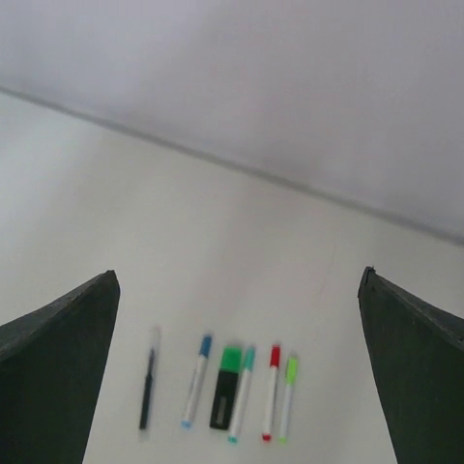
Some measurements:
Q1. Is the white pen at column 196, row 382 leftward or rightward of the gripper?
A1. Left

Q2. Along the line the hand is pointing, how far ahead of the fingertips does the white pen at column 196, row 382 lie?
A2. 11.1 cm

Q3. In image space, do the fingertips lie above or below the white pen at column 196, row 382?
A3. Above

